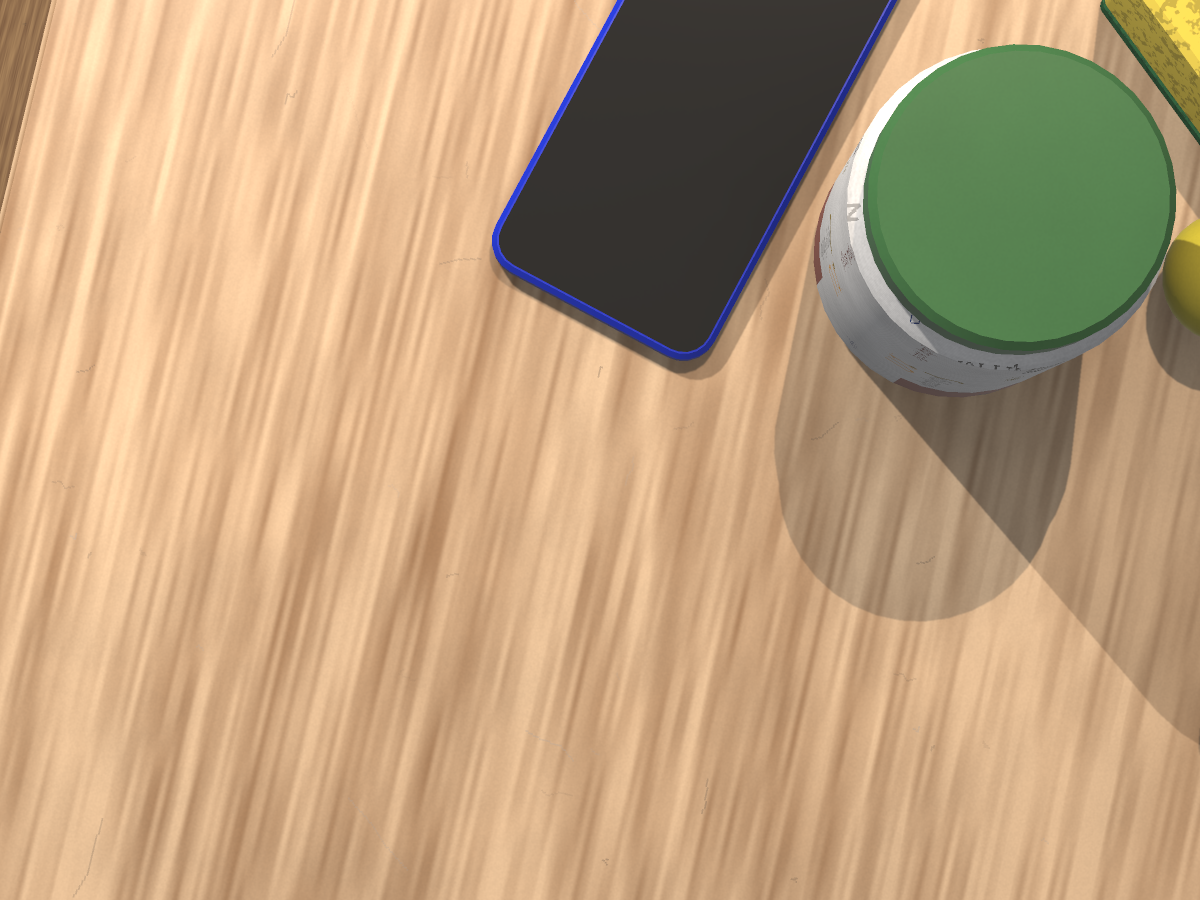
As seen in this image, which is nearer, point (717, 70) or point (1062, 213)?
point (1062, 213)

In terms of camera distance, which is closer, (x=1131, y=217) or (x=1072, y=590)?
(x=1131, y=217)

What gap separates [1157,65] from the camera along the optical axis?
0.703 m

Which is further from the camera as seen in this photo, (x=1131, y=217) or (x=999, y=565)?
(x=999, y=565)

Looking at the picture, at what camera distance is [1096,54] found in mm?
717

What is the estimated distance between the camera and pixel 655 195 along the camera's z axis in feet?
2.317

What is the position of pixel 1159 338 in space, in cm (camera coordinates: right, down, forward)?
(16.0, -3.2, 71.3)

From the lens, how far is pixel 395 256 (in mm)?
714

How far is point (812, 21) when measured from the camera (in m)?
0.709

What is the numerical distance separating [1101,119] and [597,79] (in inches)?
6.58

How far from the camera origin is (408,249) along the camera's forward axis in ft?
2.342

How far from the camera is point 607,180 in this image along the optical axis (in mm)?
707

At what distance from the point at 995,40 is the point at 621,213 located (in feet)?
0.393

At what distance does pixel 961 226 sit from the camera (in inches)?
23.39

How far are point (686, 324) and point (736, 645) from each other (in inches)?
3.64

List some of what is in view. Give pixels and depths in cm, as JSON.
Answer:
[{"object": "jar", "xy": [995, 221], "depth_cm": 59.4}]

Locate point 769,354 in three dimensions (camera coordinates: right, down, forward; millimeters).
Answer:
(49, -27, 712)

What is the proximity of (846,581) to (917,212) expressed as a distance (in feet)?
0.488
